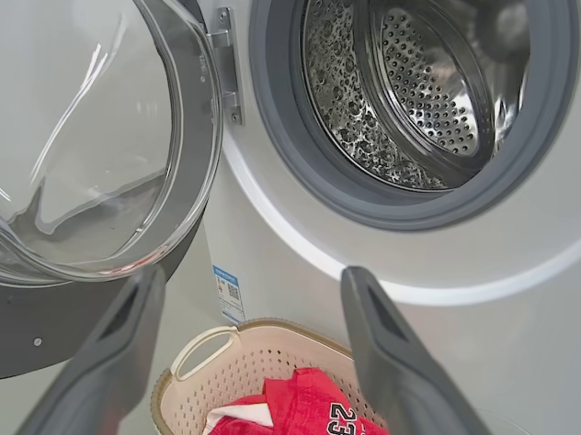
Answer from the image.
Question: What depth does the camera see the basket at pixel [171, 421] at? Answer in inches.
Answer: 20.0 inches.

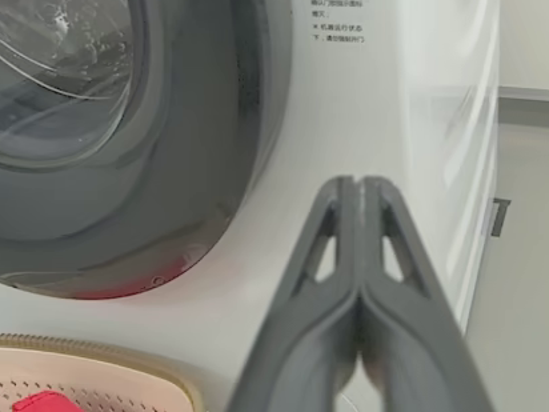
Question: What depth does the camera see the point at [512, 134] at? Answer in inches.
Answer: 41.2 inches.

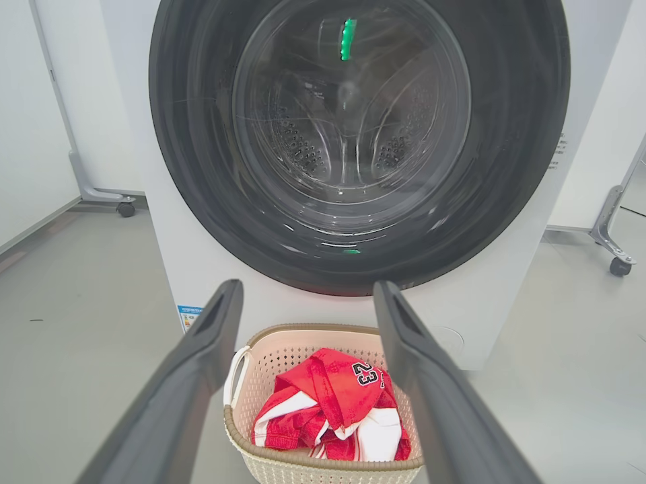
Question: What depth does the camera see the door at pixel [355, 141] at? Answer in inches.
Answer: 19.0 inches.

